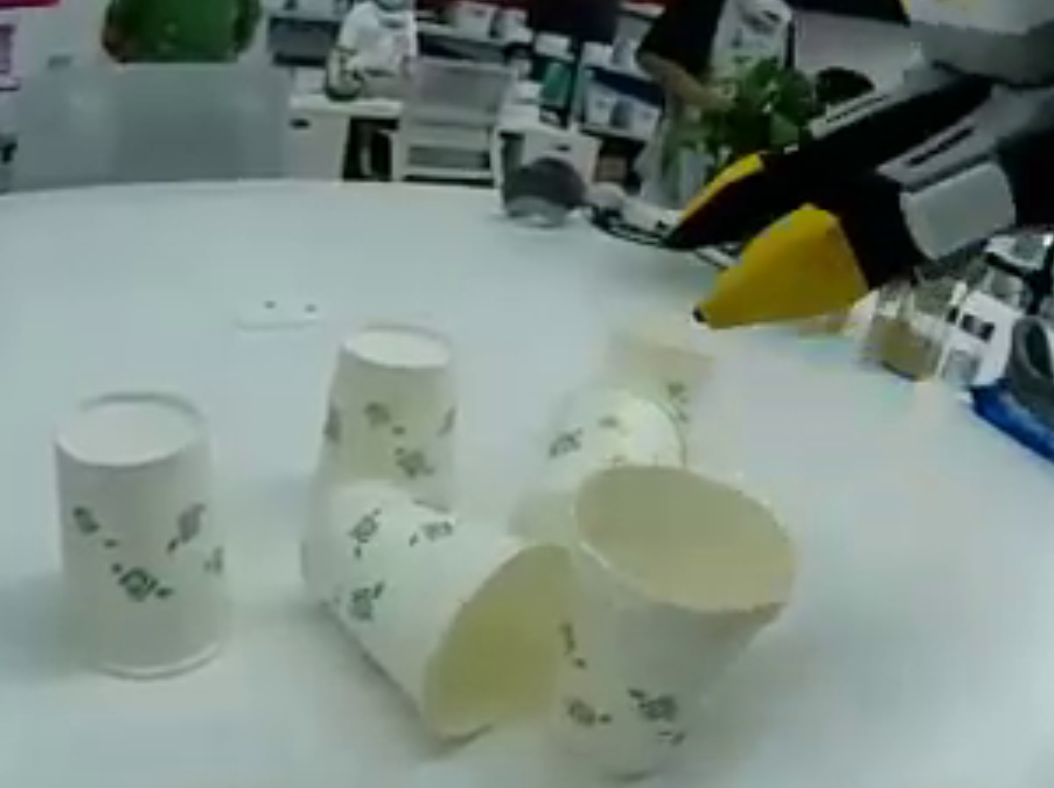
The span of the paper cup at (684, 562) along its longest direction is 10.0 centimeters.
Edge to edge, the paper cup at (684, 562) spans 5.4 centimeters.
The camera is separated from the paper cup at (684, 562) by 24.8 centimeters.
